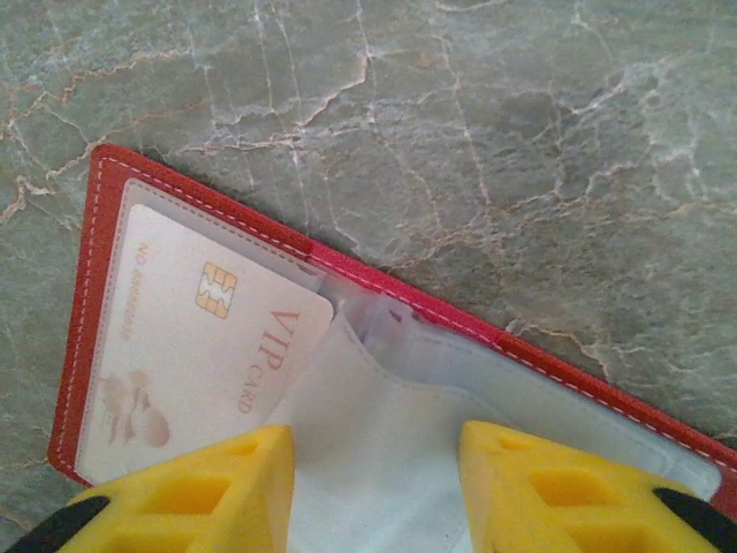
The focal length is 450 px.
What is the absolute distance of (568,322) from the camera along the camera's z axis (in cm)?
8.5

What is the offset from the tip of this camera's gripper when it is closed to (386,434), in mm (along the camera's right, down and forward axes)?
(2, -1, 2)

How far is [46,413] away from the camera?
0.483ft

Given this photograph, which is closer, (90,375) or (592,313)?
(592,313)

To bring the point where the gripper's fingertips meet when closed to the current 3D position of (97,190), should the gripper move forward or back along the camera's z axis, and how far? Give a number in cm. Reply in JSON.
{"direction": "forward", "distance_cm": 1.7}

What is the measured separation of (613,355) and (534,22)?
0.061 meters

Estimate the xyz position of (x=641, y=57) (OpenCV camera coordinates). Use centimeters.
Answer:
(4.3, -3.5, 7.2)

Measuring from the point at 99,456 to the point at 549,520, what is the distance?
5.25 inches

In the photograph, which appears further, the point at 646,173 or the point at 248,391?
the point at 248,391

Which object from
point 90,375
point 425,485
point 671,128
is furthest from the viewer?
point 90,375

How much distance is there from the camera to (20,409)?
0.152 m

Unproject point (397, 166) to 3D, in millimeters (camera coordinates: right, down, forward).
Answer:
(5, -21, 89)

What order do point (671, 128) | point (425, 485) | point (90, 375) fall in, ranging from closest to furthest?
1. point (671, 128)
2. point (425, 485)
3. point (90, 375)

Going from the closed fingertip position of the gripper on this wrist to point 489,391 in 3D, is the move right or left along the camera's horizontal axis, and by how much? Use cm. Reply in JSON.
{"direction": "right", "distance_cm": 2.3}

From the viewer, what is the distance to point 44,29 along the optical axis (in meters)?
0.110

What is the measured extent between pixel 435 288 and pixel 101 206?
3.32 inches

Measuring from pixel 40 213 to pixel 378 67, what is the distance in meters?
0.105

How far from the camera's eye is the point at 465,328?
0.297 feet

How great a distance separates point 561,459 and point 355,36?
8.4 centimetres

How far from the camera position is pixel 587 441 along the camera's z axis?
8.6 centimetres

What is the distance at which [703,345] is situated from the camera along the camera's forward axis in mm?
78

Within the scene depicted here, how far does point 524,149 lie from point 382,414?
2.34 inches

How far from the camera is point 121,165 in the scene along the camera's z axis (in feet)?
0.355

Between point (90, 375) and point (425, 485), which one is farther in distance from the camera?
point (90, 375)

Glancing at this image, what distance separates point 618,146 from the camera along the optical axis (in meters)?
0.076

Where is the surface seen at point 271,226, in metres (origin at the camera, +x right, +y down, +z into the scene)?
(-0.022, -0.010, 0.099)

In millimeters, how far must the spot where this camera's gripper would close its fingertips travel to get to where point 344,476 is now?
13
